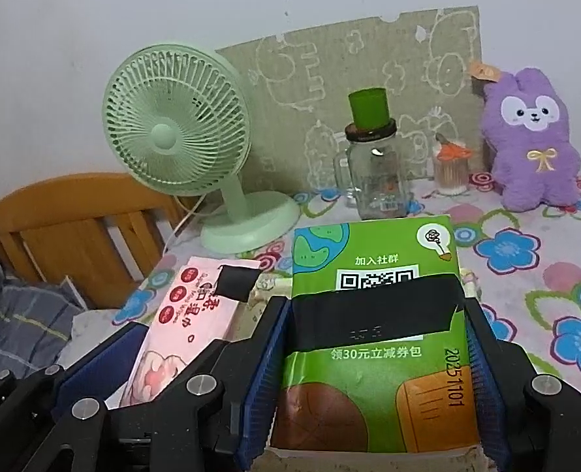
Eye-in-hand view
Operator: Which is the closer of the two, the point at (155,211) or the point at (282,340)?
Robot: Pretty sure it's the point at (282,340).
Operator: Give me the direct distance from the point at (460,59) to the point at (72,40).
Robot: My estimate is 77 cm.
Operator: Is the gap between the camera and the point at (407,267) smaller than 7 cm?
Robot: no
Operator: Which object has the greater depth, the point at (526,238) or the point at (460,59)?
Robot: The point at (460,59) is further.
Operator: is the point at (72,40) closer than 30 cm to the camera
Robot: no
